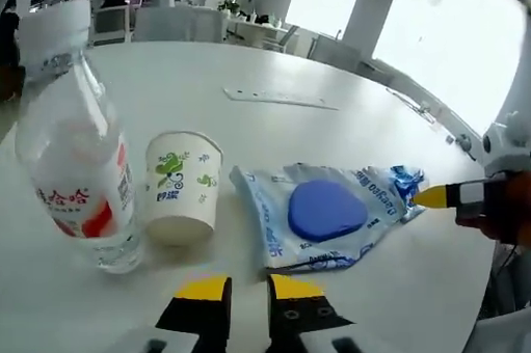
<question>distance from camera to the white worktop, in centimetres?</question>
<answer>Roughly 39.4 cm.</answer>
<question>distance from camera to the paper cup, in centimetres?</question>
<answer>Roughly 14.9 cm.</answer>
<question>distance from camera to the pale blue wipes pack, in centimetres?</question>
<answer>Roughly 21.9 cm.</answer>
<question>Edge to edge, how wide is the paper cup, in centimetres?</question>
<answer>Roughly 5.7 cm.</answer>
